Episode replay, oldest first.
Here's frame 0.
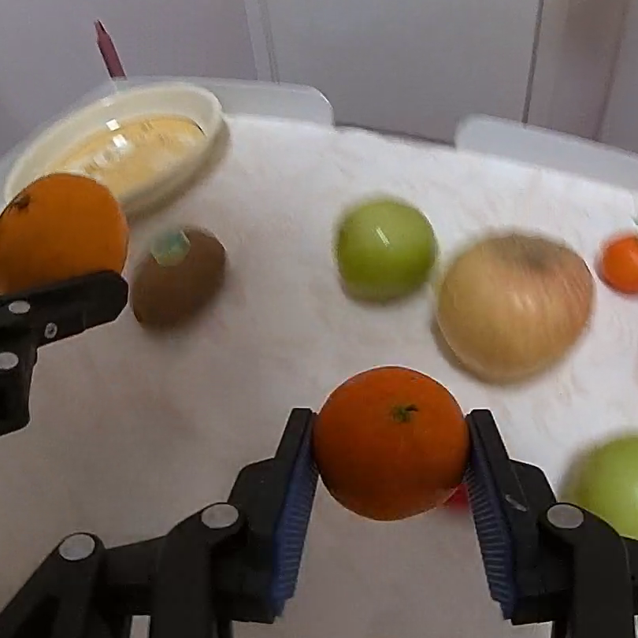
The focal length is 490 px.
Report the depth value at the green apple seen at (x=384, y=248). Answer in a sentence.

The distance between the lens and the green apple seen at (x=384, y=248) is 0.23 metres.

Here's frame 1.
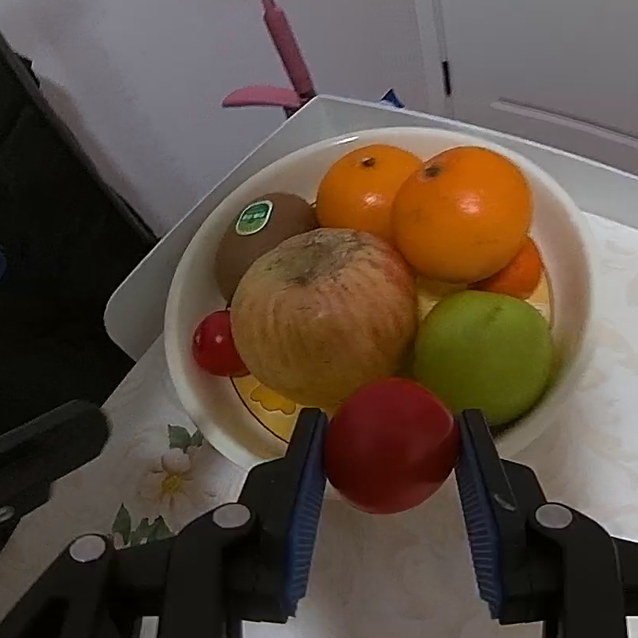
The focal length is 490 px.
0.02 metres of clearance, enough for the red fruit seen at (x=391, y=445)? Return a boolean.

false

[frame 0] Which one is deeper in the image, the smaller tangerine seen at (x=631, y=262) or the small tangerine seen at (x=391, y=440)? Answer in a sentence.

For the small tangerine seen at (x=391, y=440) versus the smaller tangerine seen at (x=631, y=262), the deeper object is the smaller tangerine.

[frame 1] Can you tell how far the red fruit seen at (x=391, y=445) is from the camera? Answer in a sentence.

From where the picture was taken, the red fruit seen at (x=391, y=445) is about 0.10 metres away.

